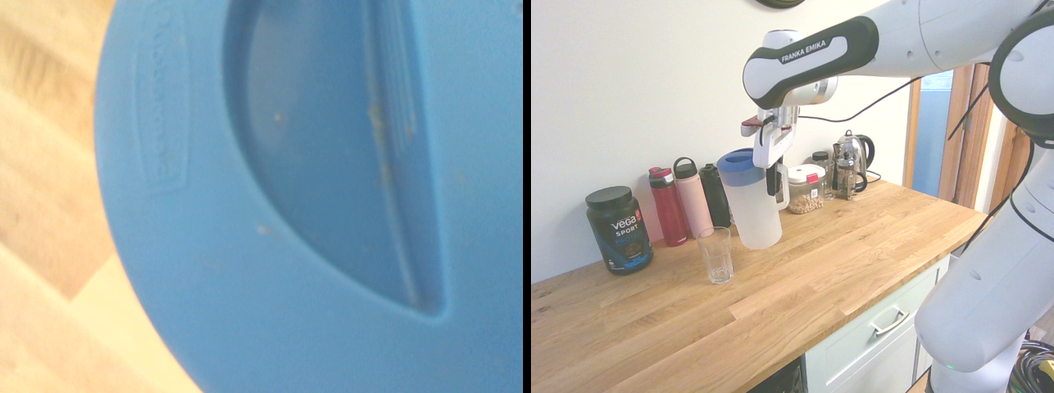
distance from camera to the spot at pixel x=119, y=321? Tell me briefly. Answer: The spot at pixel x=119, y=321 sits 373 mm from the camera.
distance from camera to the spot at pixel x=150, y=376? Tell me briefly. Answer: The spot at pixel x=150, y=376 sits 364 mm from the camera.
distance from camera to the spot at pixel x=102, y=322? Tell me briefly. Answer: The spot at pixel x=102, y=322 sits 374 mm from the camera.
